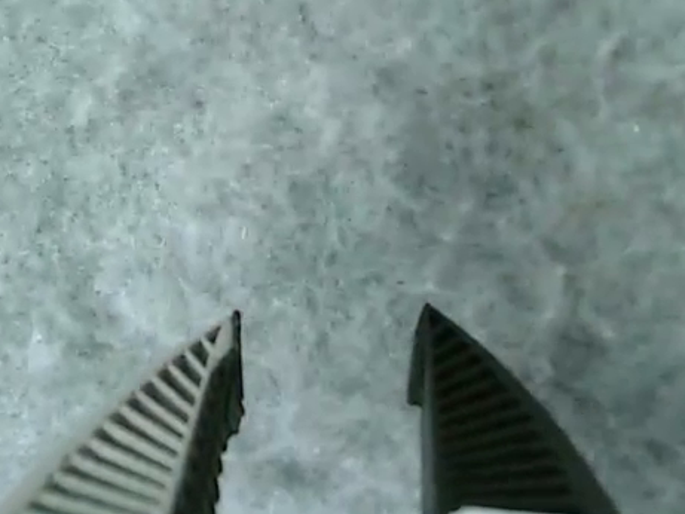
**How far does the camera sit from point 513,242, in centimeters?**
Depth: 13.8 centimeters.

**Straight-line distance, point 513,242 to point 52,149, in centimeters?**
I get 9.9 centimeters.

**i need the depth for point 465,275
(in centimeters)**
13.9 centimeters or so.

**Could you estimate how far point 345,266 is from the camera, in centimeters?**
About 14.1 centimeters.

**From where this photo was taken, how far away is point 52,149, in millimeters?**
142 millimeters from the camera.

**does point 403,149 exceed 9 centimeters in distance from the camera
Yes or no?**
Yes

